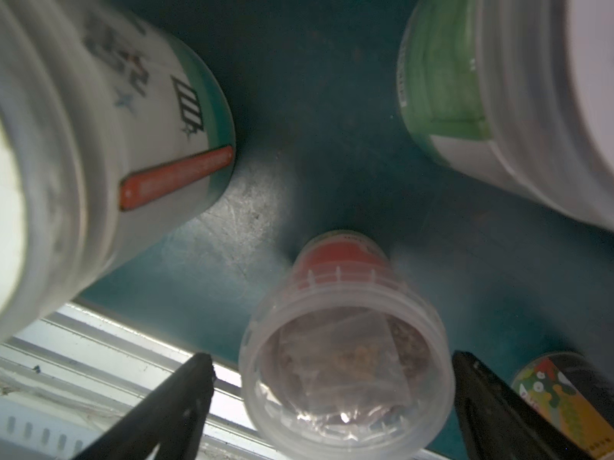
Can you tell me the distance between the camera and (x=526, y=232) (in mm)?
128

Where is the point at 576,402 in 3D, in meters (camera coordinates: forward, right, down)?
(0.121, 0.136, 0.082)

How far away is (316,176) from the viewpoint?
0.129m

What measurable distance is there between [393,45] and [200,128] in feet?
0.287

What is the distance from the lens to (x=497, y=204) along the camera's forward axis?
0.125m

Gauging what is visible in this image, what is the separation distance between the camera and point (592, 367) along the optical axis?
0.133m

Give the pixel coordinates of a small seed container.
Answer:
[345,350]

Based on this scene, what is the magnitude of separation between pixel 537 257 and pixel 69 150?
0.188 metres

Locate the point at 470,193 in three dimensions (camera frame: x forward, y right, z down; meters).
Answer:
(0.124, 0.083, -0.017)

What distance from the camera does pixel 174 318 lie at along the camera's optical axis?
0.536 feet

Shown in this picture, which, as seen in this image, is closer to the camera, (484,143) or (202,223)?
(484,143)

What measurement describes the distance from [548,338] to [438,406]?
0.125 metres

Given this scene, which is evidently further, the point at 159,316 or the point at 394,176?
the point at 159,316

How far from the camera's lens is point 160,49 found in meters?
0.076

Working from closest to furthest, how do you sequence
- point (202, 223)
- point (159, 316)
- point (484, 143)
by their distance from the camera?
point (484, 143) → point (202, 223) → point (159, 316)

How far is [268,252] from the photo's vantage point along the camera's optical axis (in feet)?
0.474

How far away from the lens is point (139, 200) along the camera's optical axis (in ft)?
0.216
